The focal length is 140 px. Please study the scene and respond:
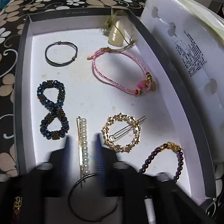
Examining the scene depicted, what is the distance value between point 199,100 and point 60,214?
0.208 metres

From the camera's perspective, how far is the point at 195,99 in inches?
6.81

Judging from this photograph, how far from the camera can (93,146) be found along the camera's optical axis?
0.430ft

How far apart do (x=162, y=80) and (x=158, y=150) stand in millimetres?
87

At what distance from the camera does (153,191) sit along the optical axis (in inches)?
2.89

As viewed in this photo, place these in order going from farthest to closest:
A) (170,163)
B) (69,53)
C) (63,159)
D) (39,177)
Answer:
1. (69,53)
2. (170,163)
3. (63,159)
4. (39,177)

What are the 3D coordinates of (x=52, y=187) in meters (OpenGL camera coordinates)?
(-0.031, -0.043, -0.065)

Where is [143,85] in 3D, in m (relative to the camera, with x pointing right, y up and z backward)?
(0.040, 0.032, -0.171)

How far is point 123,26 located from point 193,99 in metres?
0.163

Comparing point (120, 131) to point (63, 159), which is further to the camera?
point (120, 131)

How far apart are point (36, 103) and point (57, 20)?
5.35 inches

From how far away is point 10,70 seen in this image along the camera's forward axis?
14.5cm

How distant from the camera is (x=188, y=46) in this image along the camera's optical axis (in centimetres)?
15.8

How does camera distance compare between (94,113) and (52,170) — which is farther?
(94,113)

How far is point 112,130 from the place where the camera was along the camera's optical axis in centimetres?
14.2

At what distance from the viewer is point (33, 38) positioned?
17.1 cm

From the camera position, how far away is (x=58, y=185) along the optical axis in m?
0.068

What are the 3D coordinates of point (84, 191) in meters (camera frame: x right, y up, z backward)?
(-0.021, -0.073, -0.113)

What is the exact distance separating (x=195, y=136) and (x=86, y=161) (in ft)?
0.383

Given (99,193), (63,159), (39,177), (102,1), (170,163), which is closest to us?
(39,177)

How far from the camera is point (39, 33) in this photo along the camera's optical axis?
6.85 inches

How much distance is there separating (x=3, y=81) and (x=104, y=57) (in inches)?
5.49

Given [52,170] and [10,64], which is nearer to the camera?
[52,170]
